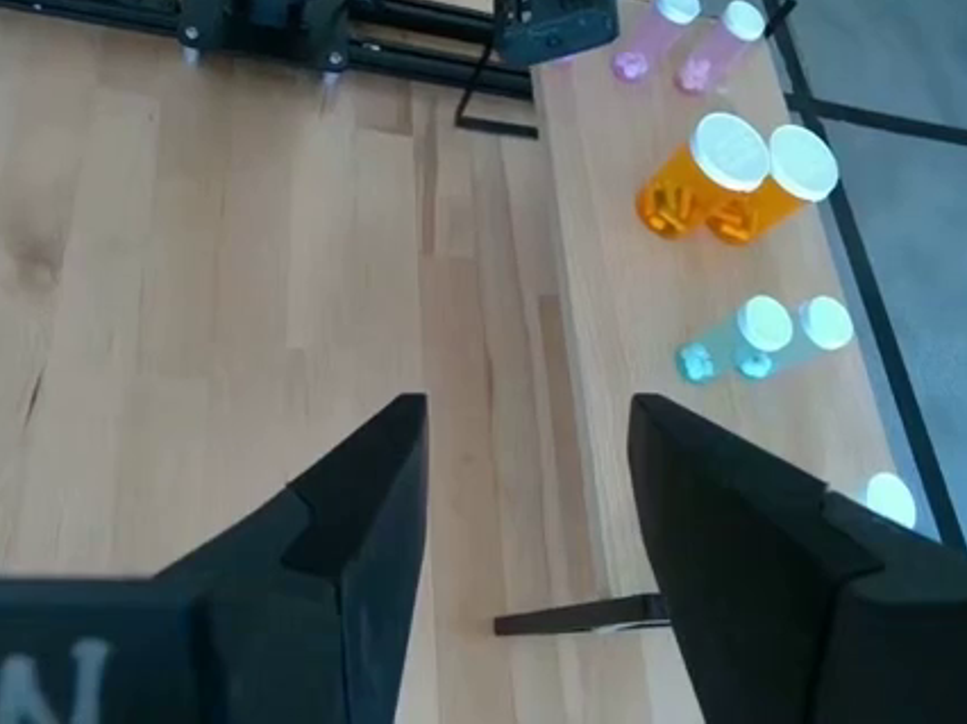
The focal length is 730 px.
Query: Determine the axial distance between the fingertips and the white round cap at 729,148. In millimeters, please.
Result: 302 mm
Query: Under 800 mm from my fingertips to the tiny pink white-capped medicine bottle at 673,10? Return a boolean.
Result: true
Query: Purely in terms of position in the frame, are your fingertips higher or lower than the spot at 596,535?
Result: higher
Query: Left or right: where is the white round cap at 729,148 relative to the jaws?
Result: right
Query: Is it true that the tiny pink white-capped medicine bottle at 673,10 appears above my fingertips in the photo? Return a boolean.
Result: true
